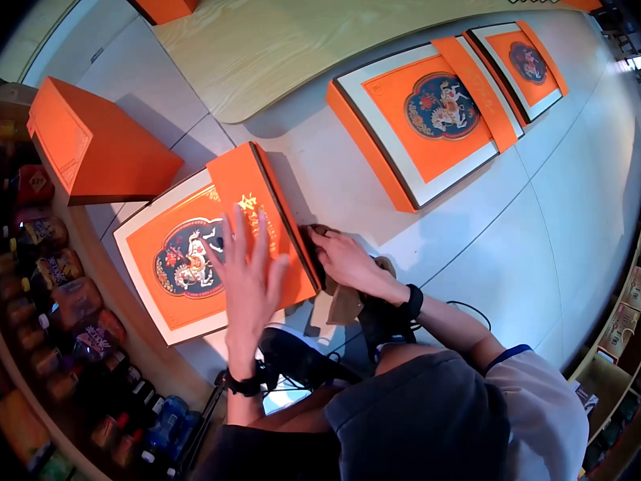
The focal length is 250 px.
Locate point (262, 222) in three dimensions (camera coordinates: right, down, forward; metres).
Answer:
(-0.079, -0.024, 0.327)

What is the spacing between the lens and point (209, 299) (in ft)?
1.32

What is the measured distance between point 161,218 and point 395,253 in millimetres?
473

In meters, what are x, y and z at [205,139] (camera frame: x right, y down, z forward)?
(-0.249, -0.219, 0.460)

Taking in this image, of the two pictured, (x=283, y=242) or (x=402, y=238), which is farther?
(x=402, y=238)

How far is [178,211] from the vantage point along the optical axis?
1.231 ft

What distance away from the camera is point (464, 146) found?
14.68 inches

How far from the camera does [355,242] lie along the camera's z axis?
417mm

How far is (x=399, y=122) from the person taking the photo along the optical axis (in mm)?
367

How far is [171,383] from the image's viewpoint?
18.32 inches

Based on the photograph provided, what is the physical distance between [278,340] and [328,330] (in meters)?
0.12

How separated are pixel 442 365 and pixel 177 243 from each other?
1.394ft

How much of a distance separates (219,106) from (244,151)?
0.332ft

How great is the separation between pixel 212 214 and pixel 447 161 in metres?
0.41

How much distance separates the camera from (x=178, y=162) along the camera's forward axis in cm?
45.7

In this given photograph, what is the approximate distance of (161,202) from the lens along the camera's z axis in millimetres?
371

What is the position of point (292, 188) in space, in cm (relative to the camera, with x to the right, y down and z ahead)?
(-5.5, -10.5, 48.5)

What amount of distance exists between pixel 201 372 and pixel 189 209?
470mm

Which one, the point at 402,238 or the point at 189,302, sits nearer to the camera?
the point at 189,302

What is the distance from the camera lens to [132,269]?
38.4 centimetres
